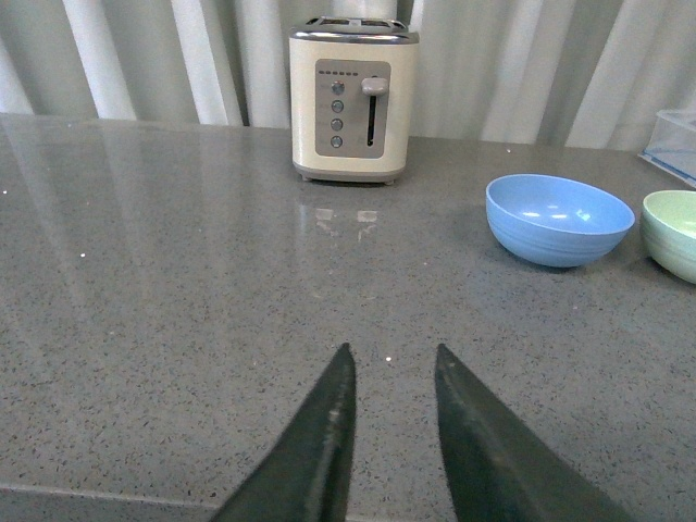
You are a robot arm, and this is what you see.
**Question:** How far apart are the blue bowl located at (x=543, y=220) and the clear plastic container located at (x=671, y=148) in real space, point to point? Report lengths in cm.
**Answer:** 39.8

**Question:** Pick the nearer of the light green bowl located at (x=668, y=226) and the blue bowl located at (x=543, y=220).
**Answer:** light green bowl

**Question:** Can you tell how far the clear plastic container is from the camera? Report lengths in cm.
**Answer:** 68.8

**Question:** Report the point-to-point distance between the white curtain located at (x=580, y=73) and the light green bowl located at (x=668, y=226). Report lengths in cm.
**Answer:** 46.2

